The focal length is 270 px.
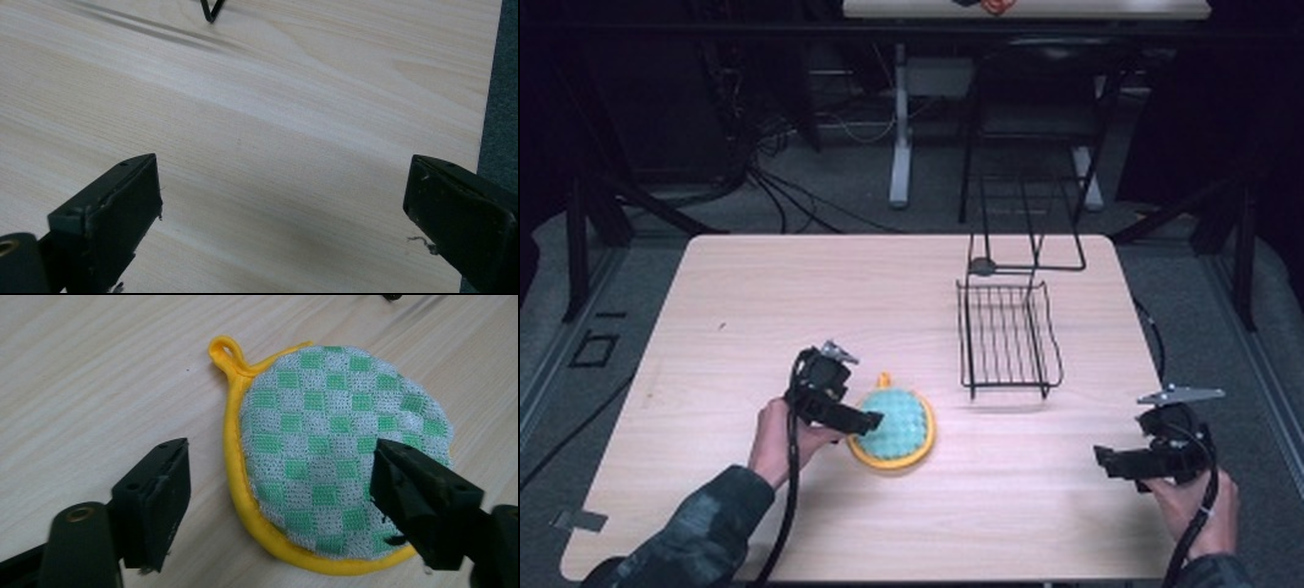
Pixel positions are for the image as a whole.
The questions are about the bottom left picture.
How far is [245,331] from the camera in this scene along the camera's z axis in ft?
0.55

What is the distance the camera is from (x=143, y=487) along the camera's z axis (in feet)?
0.22

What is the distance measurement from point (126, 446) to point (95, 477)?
0.02 m

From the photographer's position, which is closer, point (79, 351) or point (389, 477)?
point (389, 477)

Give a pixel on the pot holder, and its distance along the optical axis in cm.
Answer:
(335, 446), 12.1 cm

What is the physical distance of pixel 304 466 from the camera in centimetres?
11.7

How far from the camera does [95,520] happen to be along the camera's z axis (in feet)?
0.20

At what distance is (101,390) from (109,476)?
0.155 feet

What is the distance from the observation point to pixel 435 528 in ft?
0.22

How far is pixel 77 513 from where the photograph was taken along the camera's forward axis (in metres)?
0.06

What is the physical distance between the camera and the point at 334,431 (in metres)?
0.12

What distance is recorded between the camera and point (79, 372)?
143 mm

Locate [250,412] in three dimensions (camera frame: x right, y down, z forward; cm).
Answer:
(-0.4, -1.4, 12.5)

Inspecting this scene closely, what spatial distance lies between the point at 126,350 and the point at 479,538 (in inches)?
6.82

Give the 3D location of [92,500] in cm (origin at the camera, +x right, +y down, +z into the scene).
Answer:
(-8.0, 2.8, 12.7)

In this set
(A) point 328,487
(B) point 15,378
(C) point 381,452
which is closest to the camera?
(C) point 381,452

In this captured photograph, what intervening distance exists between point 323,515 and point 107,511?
81 millimetres

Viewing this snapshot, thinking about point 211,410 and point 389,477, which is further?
point 211,410
